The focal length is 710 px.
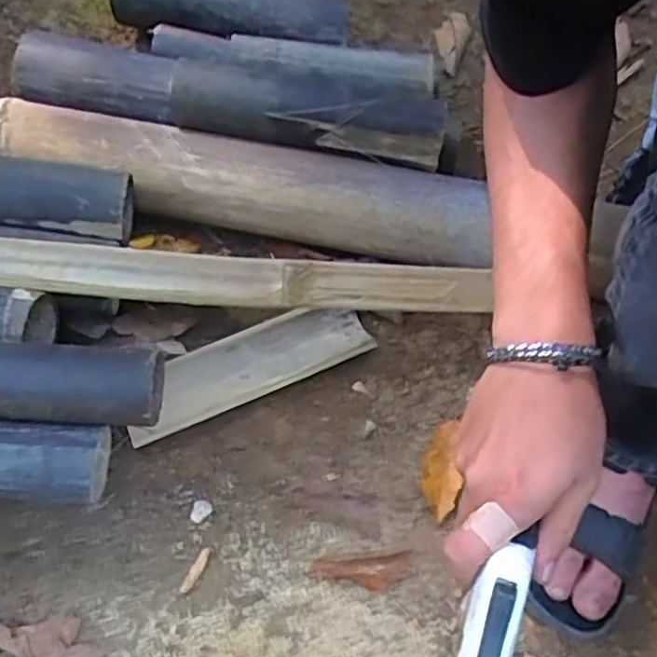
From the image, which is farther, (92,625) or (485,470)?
(92,625)

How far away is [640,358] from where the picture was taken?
1.226ft

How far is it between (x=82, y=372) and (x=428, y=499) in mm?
294

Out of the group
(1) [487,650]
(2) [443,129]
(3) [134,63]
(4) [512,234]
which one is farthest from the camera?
(3) [134,63]

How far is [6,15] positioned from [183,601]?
2.335 feet

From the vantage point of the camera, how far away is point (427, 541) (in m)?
0.568

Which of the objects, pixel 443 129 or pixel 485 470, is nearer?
pixel 485 470

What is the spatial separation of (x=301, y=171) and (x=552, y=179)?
27.7 centimetres

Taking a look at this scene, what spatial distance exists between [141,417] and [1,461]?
0.308ft

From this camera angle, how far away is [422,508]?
0.580 m

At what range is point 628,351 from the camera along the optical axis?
1.290 feet

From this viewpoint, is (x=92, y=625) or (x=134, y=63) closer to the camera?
(x=92, y=625)

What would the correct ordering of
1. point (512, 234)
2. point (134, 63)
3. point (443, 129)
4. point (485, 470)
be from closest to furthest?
point (485, 470) < point (512, 234) < point (443, 129) < point (134, 63)

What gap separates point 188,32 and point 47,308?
13.96 inches

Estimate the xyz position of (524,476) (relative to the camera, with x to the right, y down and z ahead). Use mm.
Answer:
(101, 77, 365)

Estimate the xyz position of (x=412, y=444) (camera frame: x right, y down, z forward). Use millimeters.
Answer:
(73, 101, 612)

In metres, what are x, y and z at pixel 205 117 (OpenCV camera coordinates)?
(-0.113, -0.193, 0.650)

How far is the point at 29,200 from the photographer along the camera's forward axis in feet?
1.914

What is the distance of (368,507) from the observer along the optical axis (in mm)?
577

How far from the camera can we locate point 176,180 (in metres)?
0.646

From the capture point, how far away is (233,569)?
55.0 cm

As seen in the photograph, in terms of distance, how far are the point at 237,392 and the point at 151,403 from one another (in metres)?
0.146

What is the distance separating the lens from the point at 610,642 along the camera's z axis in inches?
21.31
